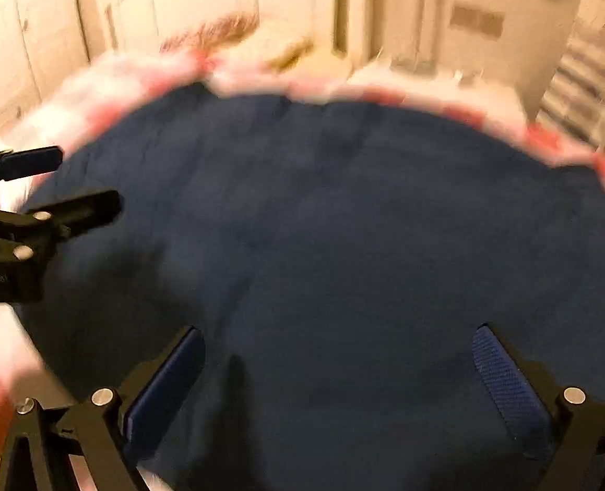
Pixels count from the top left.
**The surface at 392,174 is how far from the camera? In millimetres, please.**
202 mm or so.

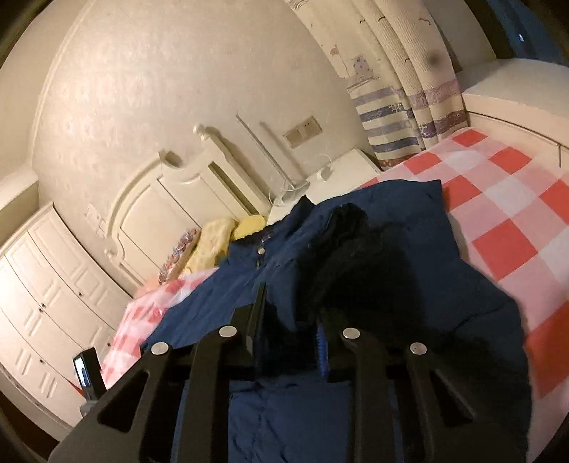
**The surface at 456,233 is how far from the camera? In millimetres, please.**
181 mm or so.

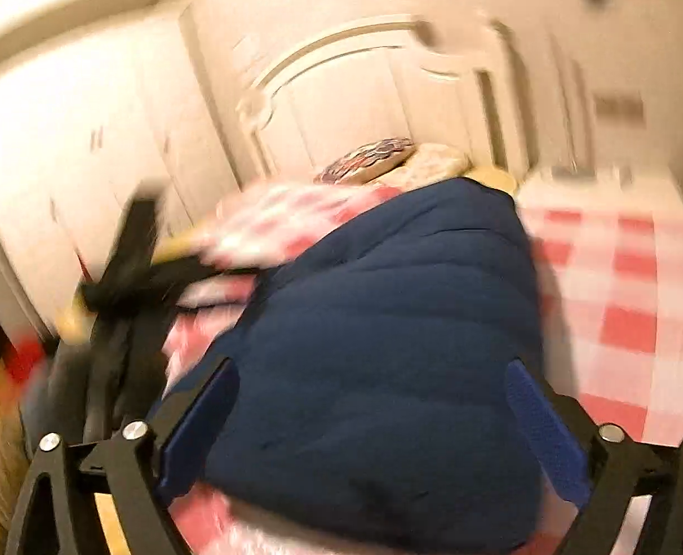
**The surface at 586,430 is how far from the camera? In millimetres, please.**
64 mm or so.

